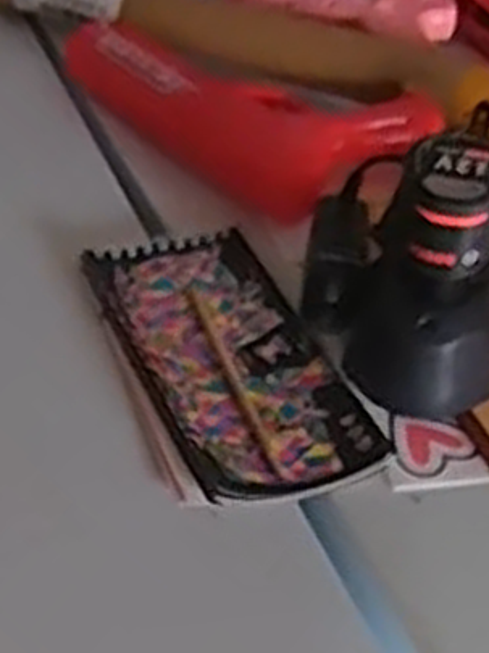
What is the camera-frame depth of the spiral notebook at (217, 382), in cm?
58.5
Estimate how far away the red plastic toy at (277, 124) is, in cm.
72.2
